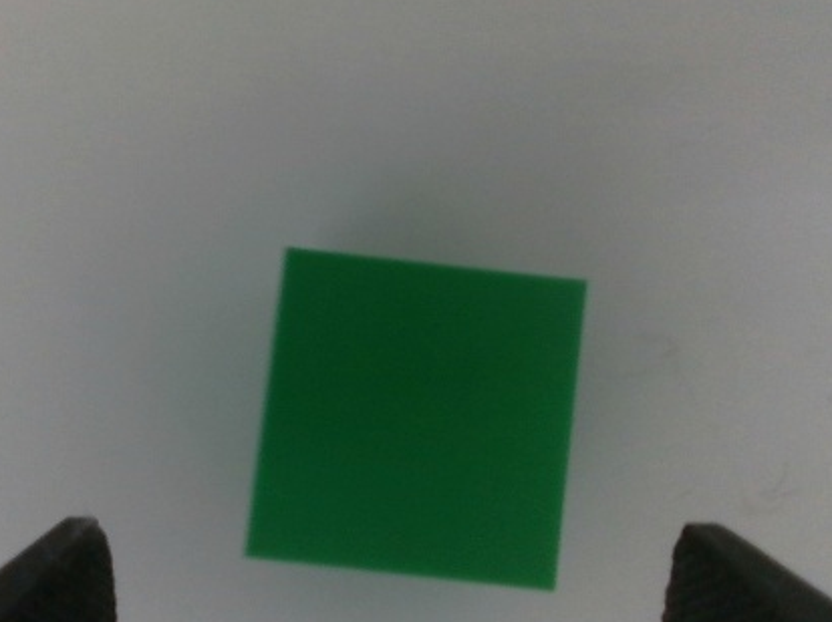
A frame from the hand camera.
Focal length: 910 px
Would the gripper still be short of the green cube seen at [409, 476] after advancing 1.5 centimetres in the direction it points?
yes
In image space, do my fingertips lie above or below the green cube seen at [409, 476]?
below
